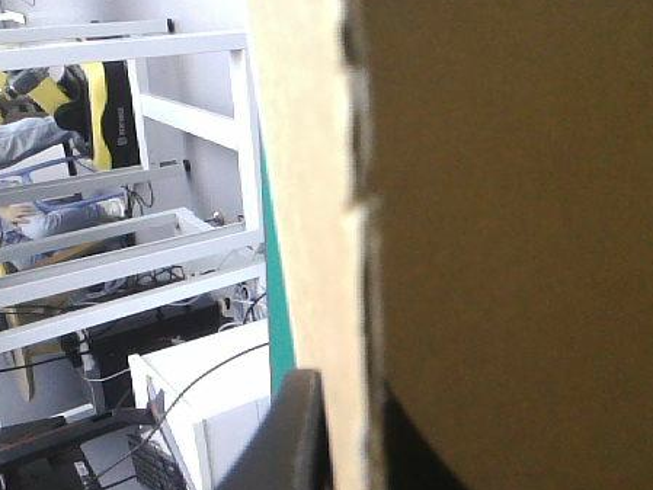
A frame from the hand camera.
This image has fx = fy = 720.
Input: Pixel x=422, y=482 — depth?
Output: The camera is 8.2 centimetres from pixel x=422, y=482.
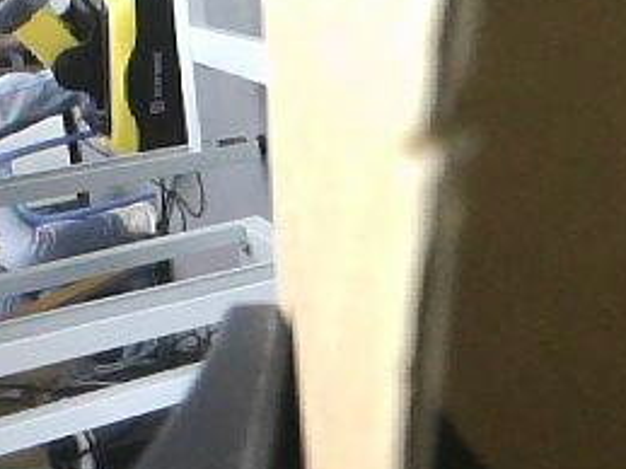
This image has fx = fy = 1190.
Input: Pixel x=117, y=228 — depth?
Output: The camera is 334.7 centimetres from pixel x=117, y=228.
